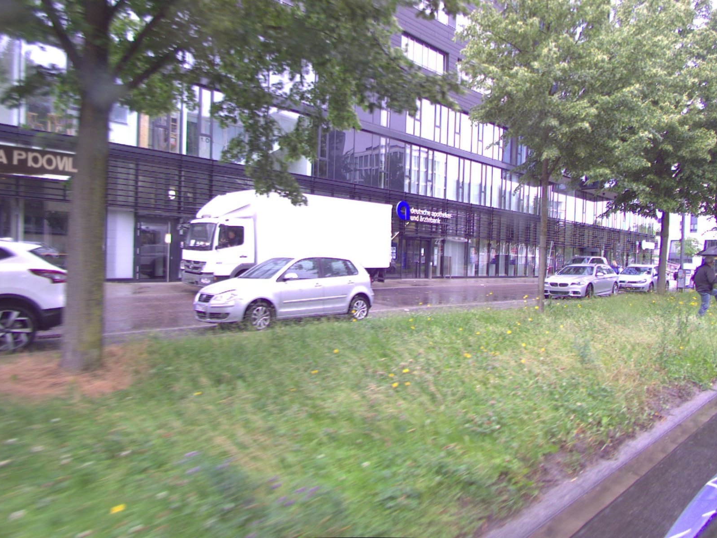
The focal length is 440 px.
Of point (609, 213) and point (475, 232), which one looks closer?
point (609, 213)

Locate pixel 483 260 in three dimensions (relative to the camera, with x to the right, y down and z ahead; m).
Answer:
(9.18, -0.62, 32.49)

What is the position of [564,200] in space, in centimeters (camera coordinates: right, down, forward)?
(1865, -593, 3983)

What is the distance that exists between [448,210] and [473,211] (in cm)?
231

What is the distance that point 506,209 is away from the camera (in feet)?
110

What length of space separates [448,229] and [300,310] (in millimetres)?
22509

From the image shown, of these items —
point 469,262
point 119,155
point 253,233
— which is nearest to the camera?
point 253,233

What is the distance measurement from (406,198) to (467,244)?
21.9ft

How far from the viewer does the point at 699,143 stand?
12.7m

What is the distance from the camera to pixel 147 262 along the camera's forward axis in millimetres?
20649

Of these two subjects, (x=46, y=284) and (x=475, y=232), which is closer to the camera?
(x=46, y=284)

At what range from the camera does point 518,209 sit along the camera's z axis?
34859mm

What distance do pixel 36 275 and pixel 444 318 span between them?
46.9 feet

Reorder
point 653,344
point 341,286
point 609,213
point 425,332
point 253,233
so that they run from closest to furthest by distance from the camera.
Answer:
1. point 653,344
2. point 425,332
3. point 341,286
4. point 253,233
5. point 609,213

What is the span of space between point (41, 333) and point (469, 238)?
2473 cm

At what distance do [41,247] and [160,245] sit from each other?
5710mm

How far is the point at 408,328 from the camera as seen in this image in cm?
787

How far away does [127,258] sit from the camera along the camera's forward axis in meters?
17.2

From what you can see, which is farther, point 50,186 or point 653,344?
point 50,186

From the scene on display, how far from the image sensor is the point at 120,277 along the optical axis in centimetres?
1705

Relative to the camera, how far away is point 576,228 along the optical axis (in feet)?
134

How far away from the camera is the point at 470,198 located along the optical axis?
30.7 metres

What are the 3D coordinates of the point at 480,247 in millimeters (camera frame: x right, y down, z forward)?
(8887, -1524, 32173)
